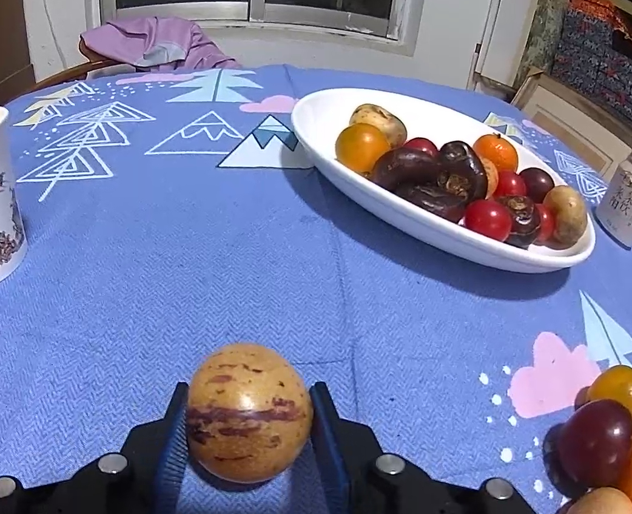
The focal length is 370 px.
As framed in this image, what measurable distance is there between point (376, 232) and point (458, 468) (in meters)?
0.14

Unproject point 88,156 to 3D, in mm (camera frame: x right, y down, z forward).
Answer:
(-179, -88, 255)

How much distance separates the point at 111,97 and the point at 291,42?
1.02m

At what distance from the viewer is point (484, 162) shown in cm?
25.0

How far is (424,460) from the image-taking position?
125mm

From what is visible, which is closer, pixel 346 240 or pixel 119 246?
pixel 119 246

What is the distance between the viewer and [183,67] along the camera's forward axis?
2.790 feet

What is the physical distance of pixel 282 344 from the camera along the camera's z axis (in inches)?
6.08

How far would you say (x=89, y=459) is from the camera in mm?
98

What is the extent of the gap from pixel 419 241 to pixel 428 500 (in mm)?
180

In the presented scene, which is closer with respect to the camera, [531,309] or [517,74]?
[531,309]

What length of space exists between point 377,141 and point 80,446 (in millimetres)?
232

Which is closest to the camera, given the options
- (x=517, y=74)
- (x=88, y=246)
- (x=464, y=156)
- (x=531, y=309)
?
(x=88, y=246)

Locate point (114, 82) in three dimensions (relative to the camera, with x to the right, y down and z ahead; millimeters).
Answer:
(-247, -239, 398)

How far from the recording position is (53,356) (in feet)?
0.41

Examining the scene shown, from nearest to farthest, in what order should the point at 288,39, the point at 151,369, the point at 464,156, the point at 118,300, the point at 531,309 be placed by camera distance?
the point at 151,369
the point at 118,300
the point at 531,309
the point at 464,156
the point at 288,39

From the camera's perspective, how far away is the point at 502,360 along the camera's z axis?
17.0 centimetres

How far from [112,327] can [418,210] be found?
6.11 inches

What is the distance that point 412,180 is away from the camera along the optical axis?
0.702ft

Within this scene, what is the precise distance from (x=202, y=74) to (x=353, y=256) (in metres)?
0.37

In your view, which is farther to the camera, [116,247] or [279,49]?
[279,49]

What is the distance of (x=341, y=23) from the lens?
1.26m

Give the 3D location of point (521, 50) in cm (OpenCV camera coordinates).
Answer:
(93.2, -90.8, 126.2)
